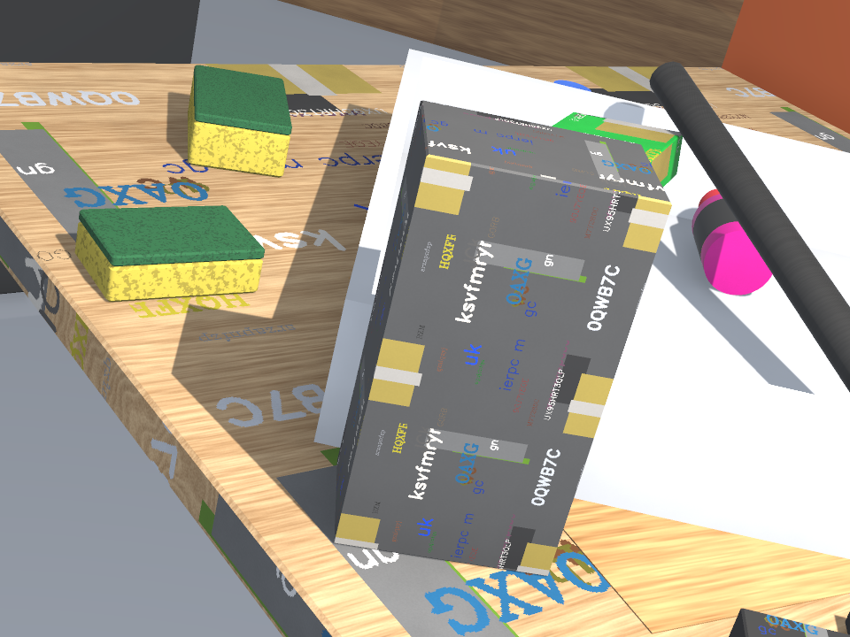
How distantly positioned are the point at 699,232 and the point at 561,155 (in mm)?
399

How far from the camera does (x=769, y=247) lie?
75.6cm

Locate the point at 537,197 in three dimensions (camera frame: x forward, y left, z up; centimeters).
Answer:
(47.7, -4.0, 4.3)

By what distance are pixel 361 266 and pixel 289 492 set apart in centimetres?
10.9

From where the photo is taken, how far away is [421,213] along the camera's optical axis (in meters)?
0.479

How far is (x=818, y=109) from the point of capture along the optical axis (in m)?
1.322

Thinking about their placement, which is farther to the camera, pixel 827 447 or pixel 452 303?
pixel 827 447

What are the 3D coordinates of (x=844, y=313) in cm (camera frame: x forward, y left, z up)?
(71.1, -22.4, 0.3)

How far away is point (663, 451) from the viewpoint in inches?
23.65

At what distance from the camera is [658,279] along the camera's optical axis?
0.856 metres

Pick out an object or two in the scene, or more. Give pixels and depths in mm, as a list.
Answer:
- box (494,337): 504 mm
- bottle (726,249): 846 mm

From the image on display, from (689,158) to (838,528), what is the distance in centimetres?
39.2

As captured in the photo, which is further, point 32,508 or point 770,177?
point 32,508

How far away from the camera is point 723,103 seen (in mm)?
1272

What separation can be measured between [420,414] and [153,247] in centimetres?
22.8

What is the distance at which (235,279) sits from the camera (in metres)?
0.710

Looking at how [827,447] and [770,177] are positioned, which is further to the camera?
[770,177]

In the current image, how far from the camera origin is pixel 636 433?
597 mm
